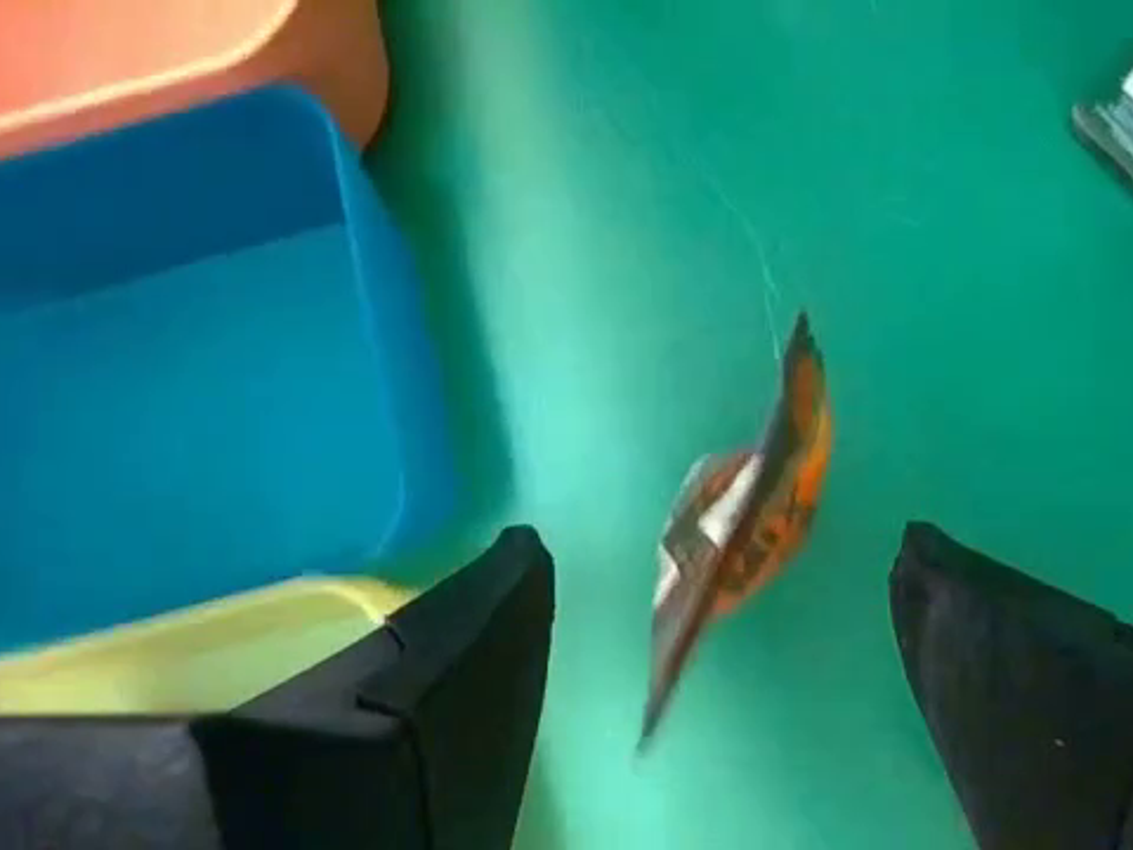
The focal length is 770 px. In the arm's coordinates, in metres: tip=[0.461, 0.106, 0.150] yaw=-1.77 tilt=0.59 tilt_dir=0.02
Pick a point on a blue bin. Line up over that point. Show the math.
Blue bin: pixel (168, 404)
Going straight down, the gripper lands at: (747, 586)
Offset right in the picture ≈ -0.189 m
Offset up in the picture ≈ 0.061 m
Picture right, in the arm's axes = (cos(yaw), sin(yaw)) = (cos(-1.77), sin(-1.77)) = (-0.198, -0.980)
Picture up, in the arm's axes = (-sin(yaw), cos(yaw)) = (0.980, -0.198)
Move = offset right × picture right + offset up × picture up = -0.189 × (-0.198, -0.980) + 0.061 × (0.980, -0.198) = (0.097, 0.173) m
Target = tip + move = (0.461, 0.106) + (0.097, 0.173) = (0.558, 0.279) m
Distance to move = √(0.097² + 0.173²) = 0.198 m
Lined up before the move (within 0.02 m)? 0.198 ≥ 0.02, so no
